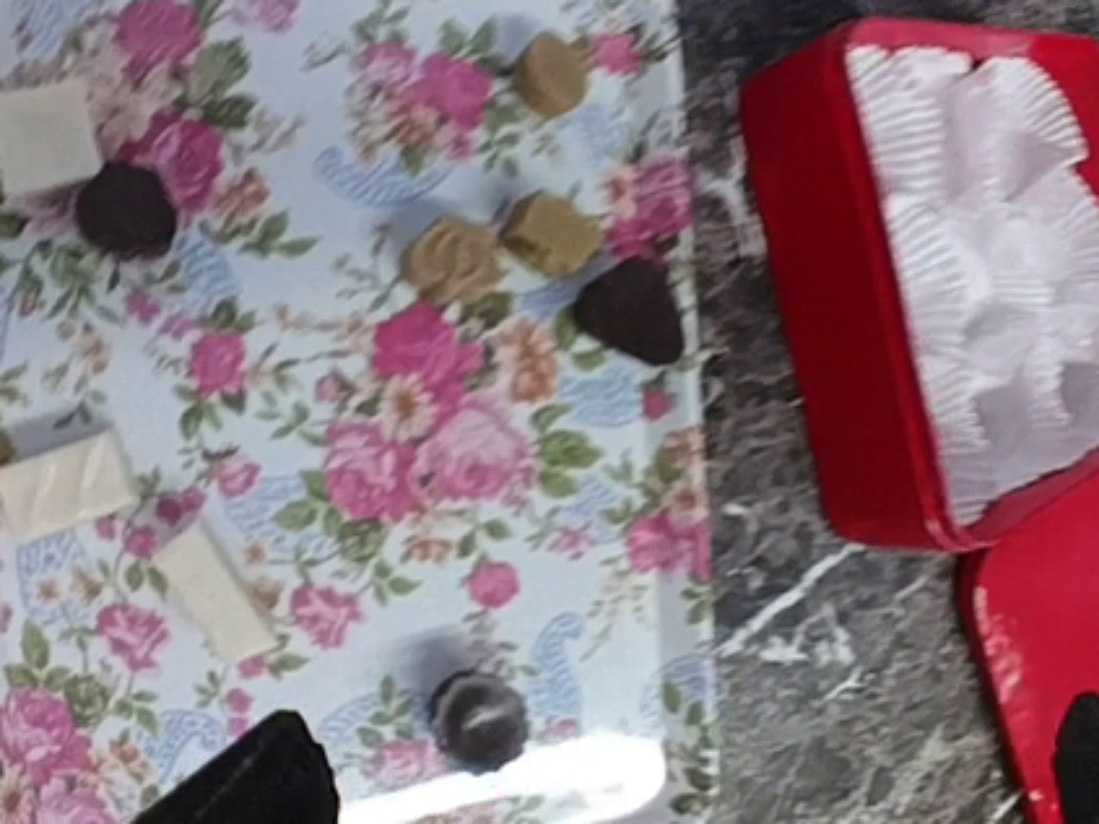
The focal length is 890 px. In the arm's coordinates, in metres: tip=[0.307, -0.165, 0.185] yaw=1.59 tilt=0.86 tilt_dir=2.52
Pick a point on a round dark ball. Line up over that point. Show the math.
Round dark ball: pixel (126, 211)
Where the gripper would land: (363, 612)
Gap right in the picture ≈ -0.071 m
Gap up in the picture ≈ 0.096 m
Picture right, in the arm's axes = (cos(yaw), sin(yaw)) = (cos(1.59), sin(1.59)) = (-0.019, 1.000)
Picture up, in the arm's axes = (-sin(yaw), cos(yaw)) = (-1.000, -0.019)
Move = gap right × picture right + gap up × picture up = -0.071 × (-0.019, 1.000) + 0.096 × (-1.000, -0.019) = (-0.095, -0.073) m
Goal = tip + move = (0.307, -0.165) + (-0.095, -0.073) = (0.212, -0.238) m
Distance to move = √((-0.095)² + (-0.073)²) = 0.120 m
Already lined up (within 0.02 m)? 0.120 ≥ 0.02, so no
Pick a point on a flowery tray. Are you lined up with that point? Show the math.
Flowery tray: pixel (437, 495)
Where the gripper would land: (363, 612)
Gap right in the picture ≈ 0.021 m
Gap up in the picture ≈ 0.033 m
Picture right, in the arm's axes = (cos(yaw), sin(yaw)) = (cos(1.59), sin(1.59)) = (-0.019, 1.000)
Picture up, in the arm's axes = (-sin(yaw), cos(yaw)) = (-1.000, -0.019)
Move = gap right × picture right + gap up × picture up = 0.021 × (-0.019, 1.000) + 0.033 × (-1.000, -0.019) = (-0.033, 0.020) m
Goal = tip + move = (0.307, -0.165) + (-0.033, 0.020) = (0.274, -0.145) m
Distance to move = √((-0.033)² + 0.020²) = 0.039 m
Lined up (within 0.02 m)? 0.039 ≥ 0.02, so no
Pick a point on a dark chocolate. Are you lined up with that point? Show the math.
Dark chocolate: pixel (630, 313)
Where the gripper would land: (363, 612)
Gap right in the picture ≈ 0.071 m
Gap up in the picture ≈ 0.086 m
Picture right, in the arm's axes = (cos(yaw), sin(yaw)) = (cos(1.59), sin(1.59)) = (-0.019, 1.000)
Picture up, in the arm's axes = (-sin(yaw), cos(yaw)) = (-1.000, -0.019)
Move = gap right × picture right + gap up × picture up = 0.071 × (-0.019, 1.000) + 0.086 × (-1.000, -0.019) = (-0.087, 0.069) m
Goal = tip + move = (0.307, -0.165) + (-0.087, 0.069) = (0.220, -0.096) m
Distance to move = √((-0.087)² + 0.069²) = 0.111 m
Lined up (within 0.02 m)? 0.111 ≥ 0.02, so no
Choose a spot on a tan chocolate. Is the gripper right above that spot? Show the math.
Tan chocolate: pixel (549, 235)
Where the gripper would land: (363, 612)
Gap right in the picture ≈ 0.044 m
Gap up in the picture ≈ 0.105 m
Picture right, in the arm's axes = (cos(yaw), sin(yaw)) = (cos(1.59), sin(1.59)) = (-0.019, 1.000)
Picture up, in the arm's axes = (-sin(yaw), cos(yaw)) = (-1.000, -0.019)
Move = gap right × picture right + gap up × picture up = 0.044 × (-0.019, 1.000) + 0.105 × (-1.000, -0.019) = (-0.106, 0.042) m
Goal = tip + move = (0.307, -0.165) + (-0.106, 0.042) = (0.201, -0.123) m
Distance to move = √((-0.106)² + 0.042²) = 0.114 m
Lined up (within 0.02 m)? 0.114 ≥ 0.02, so no
